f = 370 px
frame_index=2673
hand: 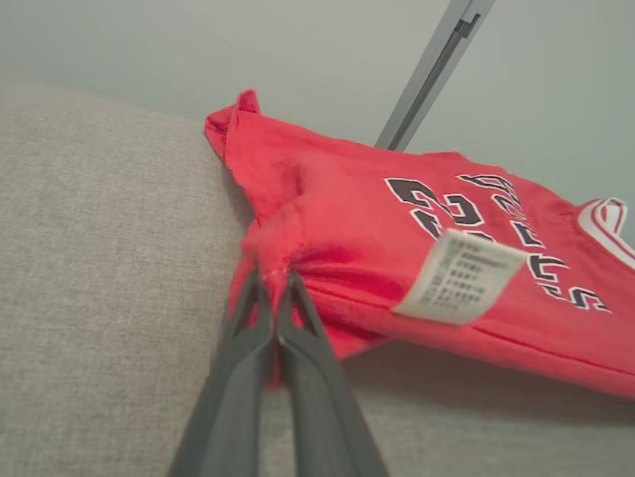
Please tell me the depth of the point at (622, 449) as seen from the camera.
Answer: About 7.5 inches.
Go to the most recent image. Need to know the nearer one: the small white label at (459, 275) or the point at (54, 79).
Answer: The small white label at (459, 275).
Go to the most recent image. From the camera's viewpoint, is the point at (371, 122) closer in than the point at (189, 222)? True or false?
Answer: False.
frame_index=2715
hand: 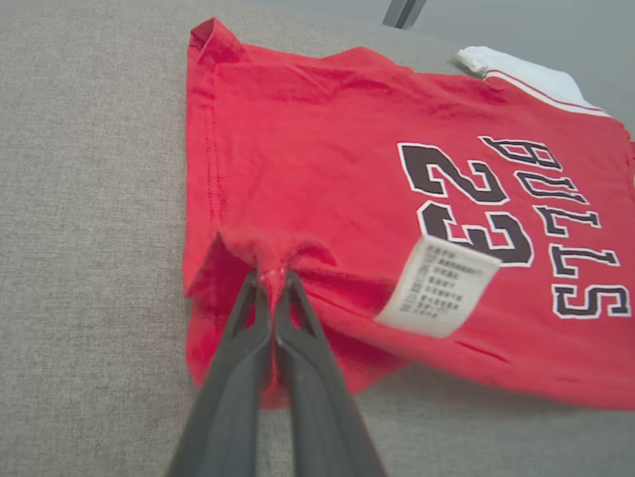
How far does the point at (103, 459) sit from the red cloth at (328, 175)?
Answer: About 7.3 inches.
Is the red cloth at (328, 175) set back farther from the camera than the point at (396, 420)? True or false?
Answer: True.
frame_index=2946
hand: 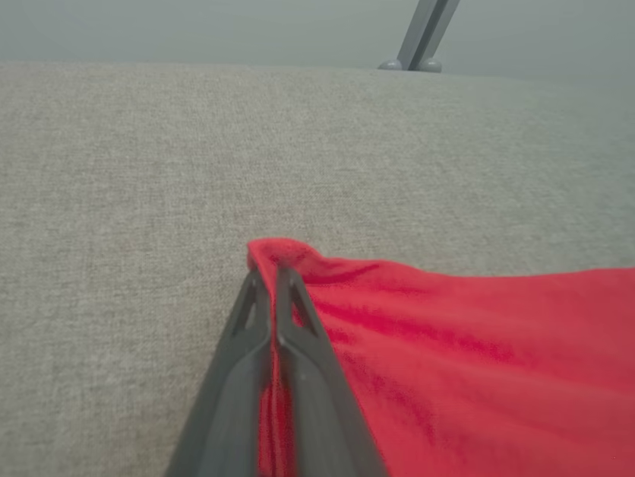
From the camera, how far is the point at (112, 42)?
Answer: About 17.4 inches.
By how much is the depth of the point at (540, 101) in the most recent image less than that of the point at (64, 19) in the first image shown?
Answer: 8.1 inches.
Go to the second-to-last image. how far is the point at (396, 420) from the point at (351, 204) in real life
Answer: About 4.7 inches.
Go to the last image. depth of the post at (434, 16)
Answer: About 21.7 inches.
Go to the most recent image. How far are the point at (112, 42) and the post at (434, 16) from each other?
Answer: About 17.5 inches.
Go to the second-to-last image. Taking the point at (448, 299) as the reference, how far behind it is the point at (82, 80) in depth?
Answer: About 4.6 inches.
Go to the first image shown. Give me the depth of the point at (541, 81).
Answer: About 27.2 inches.
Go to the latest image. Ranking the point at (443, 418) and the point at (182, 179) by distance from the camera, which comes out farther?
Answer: The point at (182, 179).
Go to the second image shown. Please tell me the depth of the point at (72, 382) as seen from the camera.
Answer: About 5.6 inches.
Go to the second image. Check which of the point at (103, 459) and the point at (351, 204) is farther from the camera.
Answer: The point at (351, 204).
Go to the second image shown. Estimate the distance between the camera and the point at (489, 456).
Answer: About 7.3 inches.
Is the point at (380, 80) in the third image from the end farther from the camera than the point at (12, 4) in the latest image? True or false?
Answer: True.
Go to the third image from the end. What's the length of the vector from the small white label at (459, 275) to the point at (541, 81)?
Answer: About 29.3 inches.
